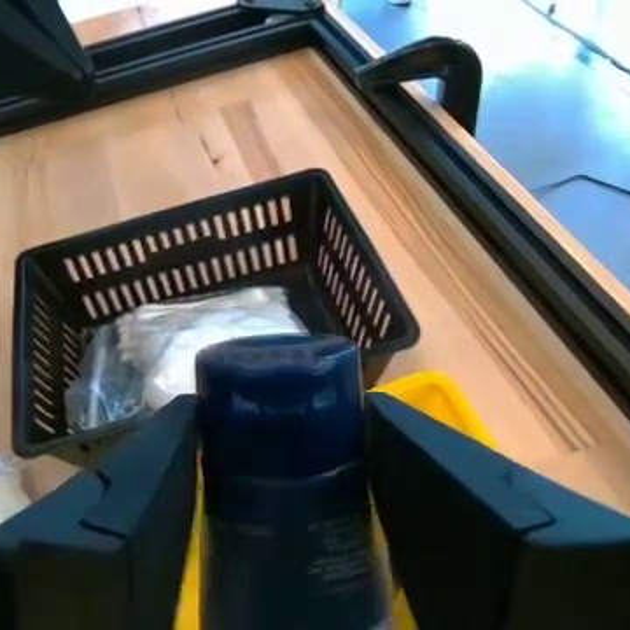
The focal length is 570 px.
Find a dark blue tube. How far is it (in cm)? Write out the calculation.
Position in the image: (273, 459)
Endpoints: (203, 485), (366, 481)
Size in the image = √((366 - 203)² + (485 - 481)²) = 163 px
Real size ≈ 2.6 cm
Depth = focal length · real size / size in the image = 570 · 2.6 / 163 = 9.1 cm
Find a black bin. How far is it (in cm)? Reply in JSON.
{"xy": [209, 307], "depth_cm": 25.9}
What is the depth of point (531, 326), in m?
0.263
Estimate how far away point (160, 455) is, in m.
0.077
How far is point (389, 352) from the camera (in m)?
0.206
